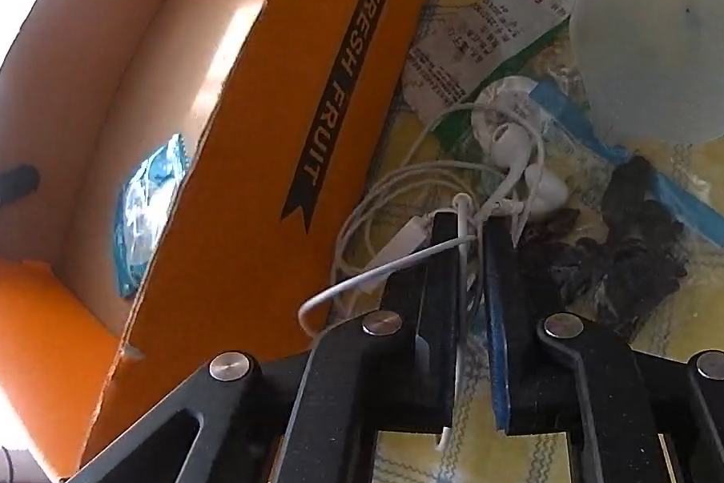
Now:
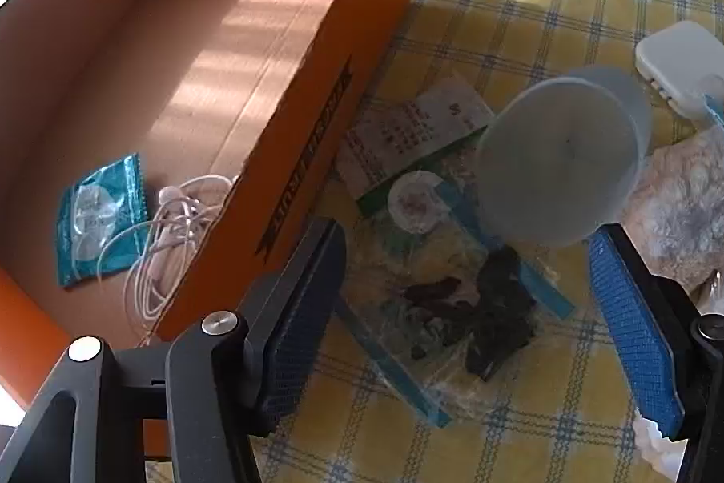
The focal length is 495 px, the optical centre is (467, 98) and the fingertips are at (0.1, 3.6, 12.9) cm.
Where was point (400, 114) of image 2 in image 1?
[471, 16]
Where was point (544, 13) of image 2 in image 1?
out of view
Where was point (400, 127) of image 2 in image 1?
[473, 31]
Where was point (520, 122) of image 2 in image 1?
out of view
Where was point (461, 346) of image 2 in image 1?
[589, 301]
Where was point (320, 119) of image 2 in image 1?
[354, 28]
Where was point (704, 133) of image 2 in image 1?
out of view
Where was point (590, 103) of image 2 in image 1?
out of view
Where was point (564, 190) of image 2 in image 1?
[695, 65]
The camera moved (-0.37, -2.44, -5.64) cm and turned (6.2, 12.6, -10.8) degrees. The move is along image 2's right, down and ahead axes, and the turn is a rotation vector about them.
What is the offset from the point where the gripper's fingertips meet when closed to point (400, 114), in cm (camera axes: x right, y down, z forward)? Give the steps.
In image 1: (471, 16)
Lens distortion: small
With the camera's turn undone = (471, 16) rotated by (-6.2, -12.6, 10.8) degrees = (372, 61)
Disparity in y = 61 - 114 = -53 px
Pixels from centre = 61 - 98 = -37 px
Depth = (focal length · move down - pixels from centre · move ahead) / disparity = (495 · (-2.44) - (-37) · (-5.64)) / (-53) = (-1207.8 - 208.68) / (-53) = -1416.48 / (-53) = 26.7 cm
Right of the camera = (x - centre x) · depth / focal length = (400 - 467) · 26.7 / 495 = -3.6 cm
Down from the camera = (y - centre y) · depth / focal length = (114 - 98) · 26.7 / 495 = 0.9 cm
Offset = (right, down, depth) - fingertips = (-3.6, 0.9, 26.7) - (0.1, 3.6, 12.9) = (-3.7, -2.7, 13.8) cm
Between the fingers? no
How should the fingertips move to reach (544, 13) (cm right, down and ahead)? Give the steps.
In image 1: out of view, so can't triangulate
Estimated depth ≈ 32.5 cm
Right of the camera = (x - centre x) · depth / focal length = (544 - 467) · 32.5 / 495 = 5.1 cm
Down from the camera = (y - centre y) · depth / focal length = (13 - 98) · 32.5 / 495 = -5.6 cm
Offset = (right, down, depth) - fingertips = (5.1, -5.6, 32.5) - (0.1, 3.6, 12.9) = (5.0, -9.2, 19.6) cm
Between the fingers? no
